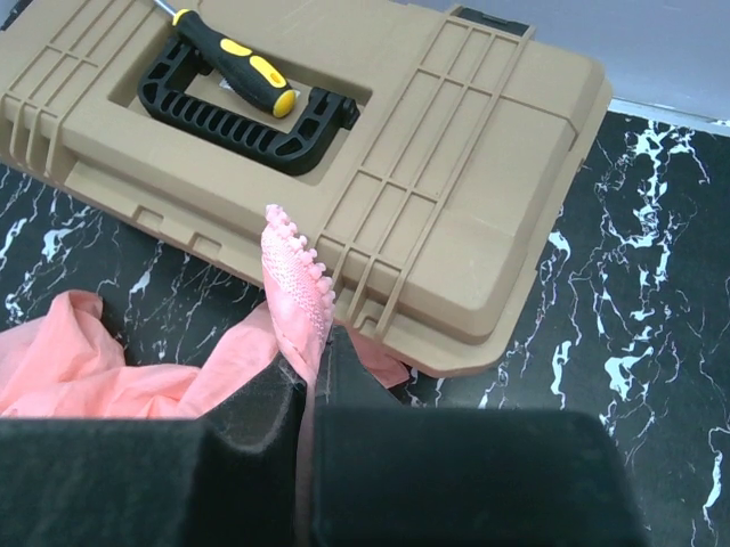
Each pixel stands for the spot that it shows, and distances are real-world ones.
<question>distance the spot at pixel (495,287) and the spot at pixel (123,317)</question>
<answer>40.0 cm</answer>
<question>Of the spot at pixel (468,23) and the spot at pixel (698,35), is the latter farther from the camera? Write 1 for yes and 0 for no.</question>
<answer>1</answer>
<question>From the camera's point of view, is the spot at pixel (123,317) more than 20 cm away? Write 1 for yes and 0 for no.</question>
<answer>1</answer>
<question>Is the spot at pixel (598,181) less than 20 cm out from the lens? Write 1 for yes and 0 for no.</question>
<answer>0</answer>
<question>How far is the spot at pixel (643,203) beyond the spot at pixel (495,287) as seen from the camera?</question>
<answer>24.7 cm</answer>
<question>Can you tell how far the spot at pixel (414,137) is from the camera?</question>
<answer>30.6 cm</answer>
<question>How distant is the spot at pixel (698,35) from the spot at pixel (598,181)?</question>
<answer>15.7 cm</answer>
